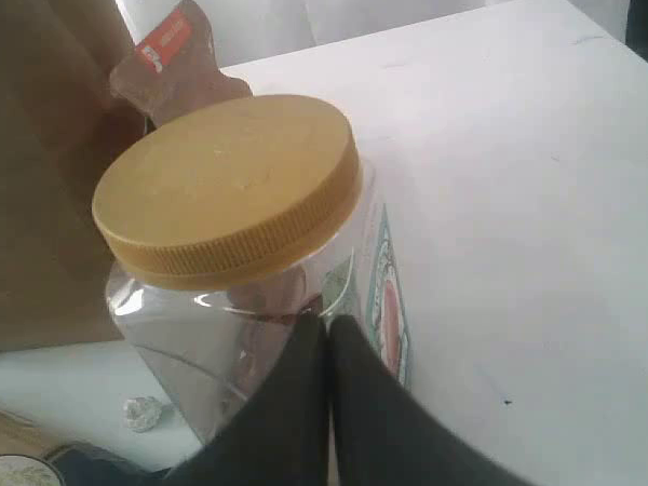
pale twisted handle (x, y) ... Not in this picture
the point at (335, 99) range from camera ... 614 mm
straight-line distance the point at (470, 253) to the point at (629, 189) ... 135 mm
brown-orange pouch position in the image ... (172, 59)
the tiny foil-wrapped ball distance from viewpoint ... 320 mm
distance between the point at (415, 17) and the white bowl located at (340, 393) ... Not visible
